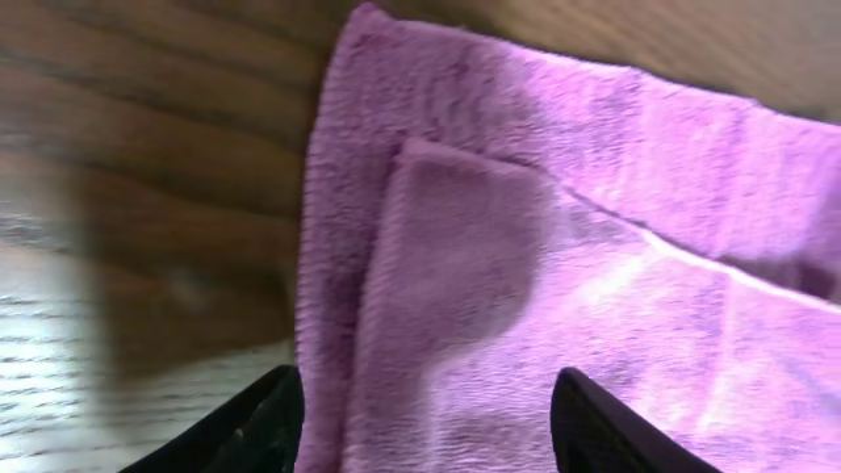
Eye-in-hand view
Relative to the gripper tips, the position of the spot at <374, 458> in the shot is lower.
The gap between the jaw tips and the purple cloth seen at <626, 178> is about 10.7 centimetres.
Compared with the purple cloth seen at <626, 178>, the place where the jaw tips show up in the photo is lower.
